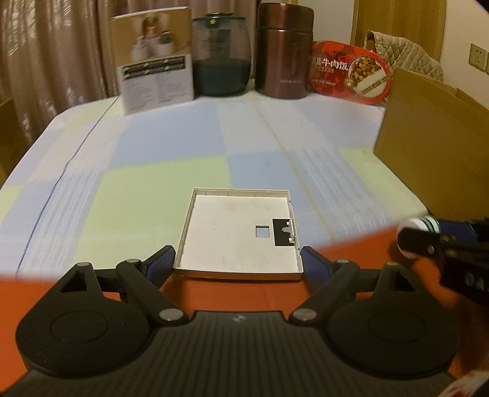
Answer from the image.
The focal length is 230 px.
**Question:** Could the gripper sweep through the whole left half of the photo and hit the cardboard box located at (152, 43)?
**Answer:** yes

**Question:** Taking x to grow rightward, would the offset dx = x_centre - x_object for the cardboard box located at (152, 43) be positive or negative?
**Answer:** positive

